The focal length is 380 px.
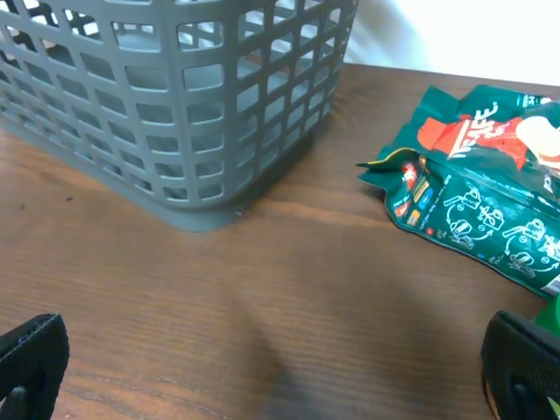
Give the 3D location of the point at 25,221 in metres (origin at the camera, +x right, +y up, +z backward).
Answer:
(-0.213, -0.009, -0.314)

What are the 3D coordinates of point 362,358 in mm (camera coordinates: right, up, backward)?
(52, -94, -239)

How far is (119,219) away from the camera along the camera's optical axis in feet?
1.047

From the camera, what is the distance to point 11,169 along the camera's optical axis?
361 millimetres

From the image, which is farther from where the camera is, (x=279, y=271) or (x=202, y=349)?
(x=279, y=271)

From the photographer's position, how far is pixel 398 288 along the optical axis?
0.278m

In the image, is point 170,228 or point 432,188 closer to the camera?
point 432,188

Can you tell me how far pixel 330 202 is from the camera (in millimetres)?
344

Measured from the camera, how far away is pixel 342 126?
0.440 m

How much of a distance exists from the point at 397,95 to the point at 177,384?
1.428 ft

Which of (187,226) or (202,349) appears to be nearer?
(202,349)

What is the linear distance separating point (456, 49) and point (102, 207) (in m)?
0.509

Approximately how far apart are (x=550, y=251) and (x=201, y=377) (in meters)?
0.237

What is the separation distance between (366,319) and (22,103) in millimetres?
322

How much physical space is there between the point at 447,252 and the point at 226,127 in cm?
20.1

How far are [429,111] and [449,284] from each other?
0.197 metres

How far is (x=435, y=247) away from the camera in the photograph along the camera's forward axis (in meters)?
0.308

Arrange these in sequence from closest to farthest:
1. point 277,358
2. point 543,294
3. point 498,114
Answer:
point 277,358 < point 543,294 < point 498,114

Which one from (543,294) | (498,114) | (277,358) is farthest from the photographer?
(498,114)

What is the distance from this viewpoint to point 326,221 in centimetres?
32.6

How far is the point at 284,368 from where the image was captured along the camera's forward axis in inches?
9.17

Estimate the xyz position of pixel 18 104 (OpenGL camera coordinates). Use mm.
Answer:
(-225, 91, -322)

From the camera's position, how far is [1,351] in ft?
0.239
